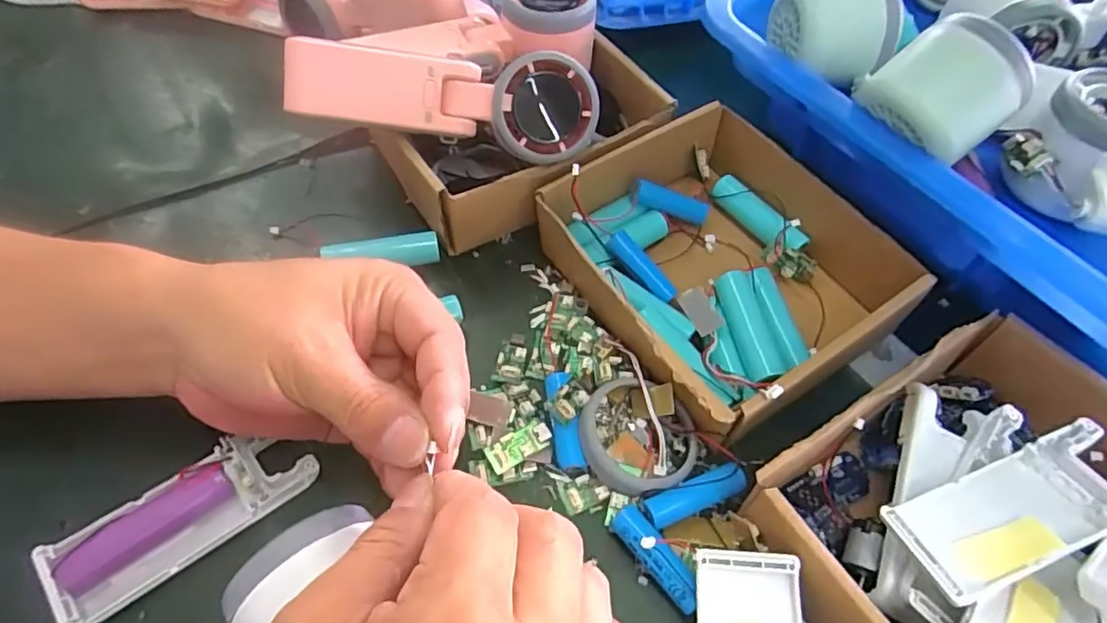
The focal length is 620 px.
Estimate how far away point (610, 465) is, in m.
0.286
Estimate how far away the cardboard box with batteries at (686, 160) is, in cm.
34.3
